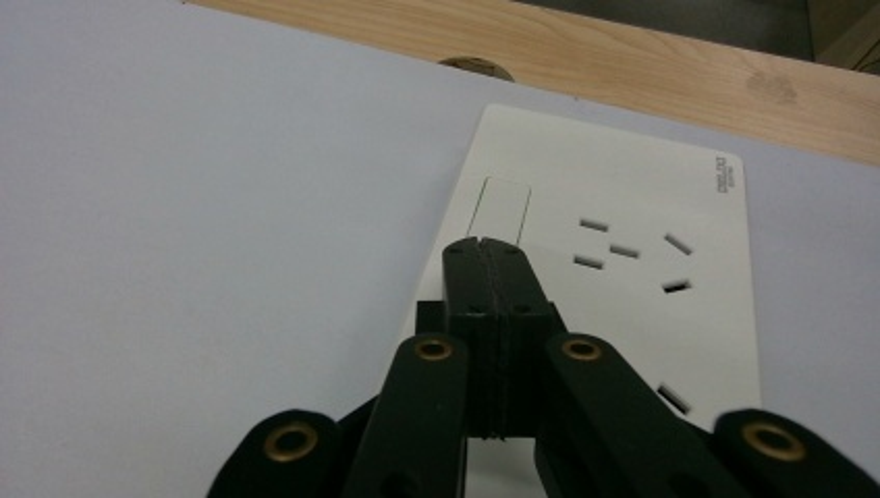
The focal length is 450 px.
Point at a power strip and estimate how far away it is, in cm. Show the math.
Location: (613, 270)
Edge pixels: (453, 191), (752, 304)
Size in the image = sqrt((752 - 453)**2 + (304 - 191)**2) = 320 px
Actual size ~ 8.5 cm
Depth = focal length * actual size / size in the image = 450 * 8.5 / 320 = 12.0 cm
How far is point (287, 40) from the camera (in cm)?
21.4
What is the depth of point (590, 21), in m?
0.261
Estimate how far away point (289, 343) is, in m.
0.134
